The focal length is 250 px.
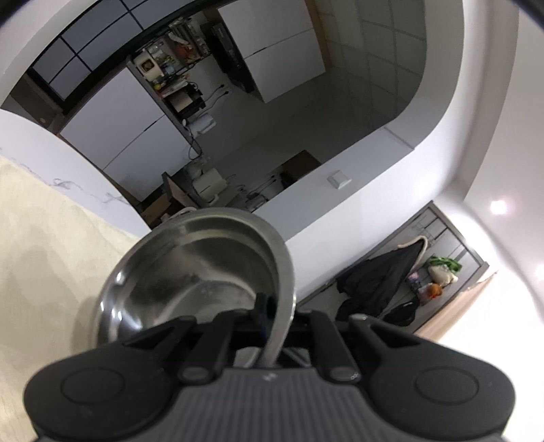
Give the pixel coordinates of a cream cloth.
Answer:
(44, 258)

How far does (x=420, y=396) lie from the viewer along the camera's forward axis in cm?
4.4

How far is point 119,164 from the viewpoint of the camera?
1576mm

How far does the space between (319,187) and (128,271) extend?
3.764 ft

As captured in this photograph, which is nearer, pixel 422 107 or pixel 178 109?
pixel 422 107

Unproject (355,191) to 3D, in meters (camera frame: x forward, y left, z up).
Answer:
(1.137, -0.412, 0.241)

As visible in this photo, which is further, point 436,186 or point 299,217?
point 436,186

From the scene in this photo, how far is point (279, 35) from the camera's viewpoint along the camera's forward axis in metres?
1.47

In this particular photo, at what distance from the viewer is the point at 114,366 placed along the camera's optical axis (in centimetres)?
5.3

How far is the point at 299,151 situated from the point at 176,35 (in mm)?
1618

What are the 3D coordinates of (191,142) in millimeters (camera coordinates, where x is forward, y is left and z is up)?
(1785, 598, 769)

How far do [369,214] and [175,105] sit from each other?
1.62 metres

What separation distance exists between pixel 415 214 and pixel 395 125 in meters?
0.88

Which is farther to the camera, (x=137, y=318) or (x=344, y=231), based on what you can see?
(x=344, y=231)

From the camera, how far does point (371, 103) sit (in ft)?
6.13

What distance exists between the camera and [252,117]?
235.8cm

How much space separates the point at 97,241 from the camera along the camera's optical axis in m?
0.25

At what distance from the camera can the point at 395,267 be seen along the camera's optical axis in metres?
1.62
